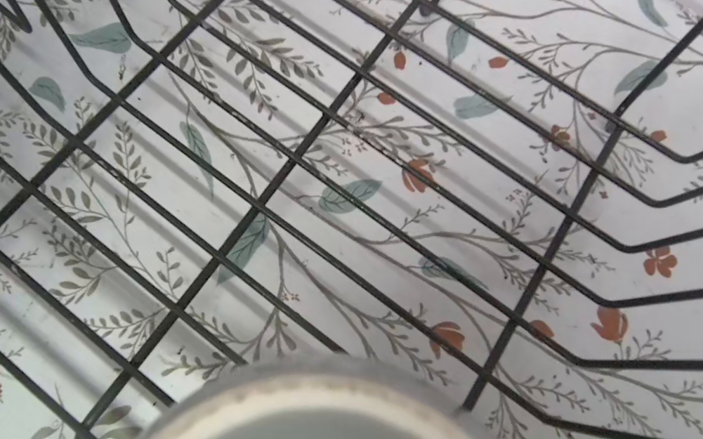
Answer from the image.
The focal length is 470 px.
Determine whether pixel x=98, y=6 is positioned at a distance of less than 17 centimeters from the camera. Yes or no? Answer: no
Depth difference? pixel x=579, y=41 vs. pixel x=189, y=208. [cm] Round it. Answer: 5
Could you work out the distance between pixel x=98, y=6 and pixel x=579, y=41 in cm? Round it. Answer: 26
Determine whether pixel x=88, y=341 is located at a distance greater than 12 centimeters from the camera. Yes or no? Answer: yes
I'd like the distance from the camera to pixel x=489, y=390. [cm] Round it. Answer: 20
